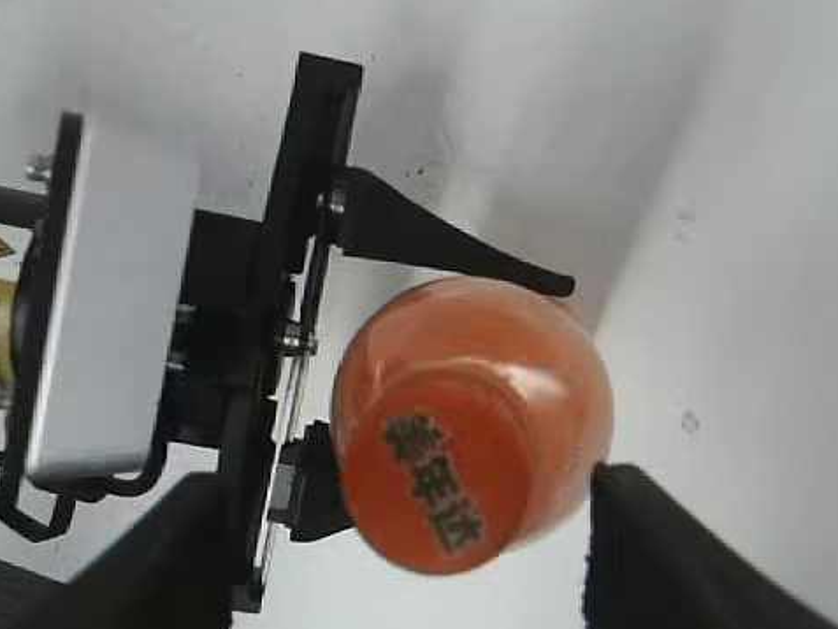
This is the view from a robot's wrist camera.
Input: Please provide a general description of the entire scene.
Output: A mechanical assembly with black and silver parts extends from the left side over a pale surface. Beside it is a rounded, glossy orange object with a flat red circular face bearing dark Chinese characters. Blurred dark shapes appear in the lower corners of the view.
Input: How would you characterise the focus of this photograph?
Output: The image is somewhat soft overall, and the dark shapes near the lower edge are noticeably blurred.
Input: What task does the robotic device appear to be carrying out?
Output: It appears to be grasping or positioning itself around a rounded orange object.
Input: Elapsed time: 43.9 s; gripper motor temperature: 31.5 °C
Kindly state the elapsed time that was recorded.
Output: 43.9 s
